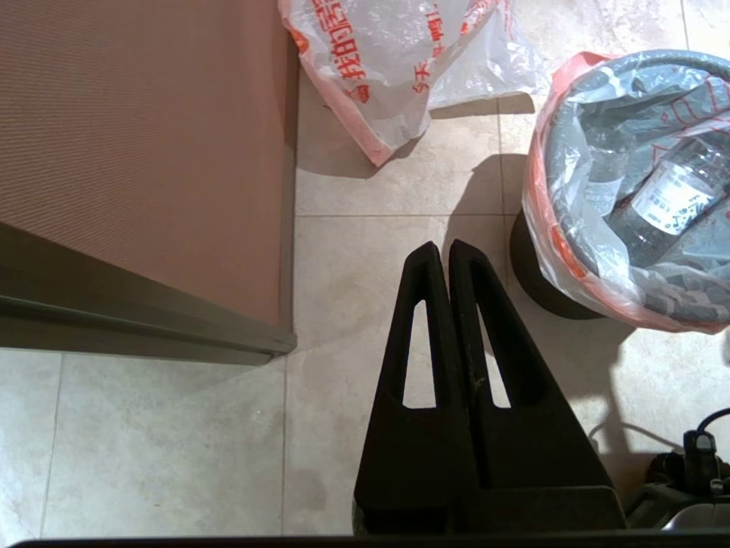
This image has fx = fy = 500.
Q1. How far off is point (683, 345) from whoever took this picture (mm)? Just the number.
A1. 666

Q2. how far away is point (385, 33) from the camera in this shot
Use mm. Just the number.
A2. 542

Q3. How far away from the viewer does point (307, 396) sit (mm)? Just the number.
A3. 683

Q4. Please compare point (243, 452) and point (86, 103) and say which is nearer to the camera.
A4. point (86, 103)

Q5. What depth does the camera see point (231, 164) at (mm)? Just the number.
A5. 434

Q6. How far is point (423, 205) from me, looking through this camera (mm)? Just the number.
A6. 744

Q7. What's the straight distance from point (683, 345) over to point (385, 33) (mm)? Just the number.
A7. 566

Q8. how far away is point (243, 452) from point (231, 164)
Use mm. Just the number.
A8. 409

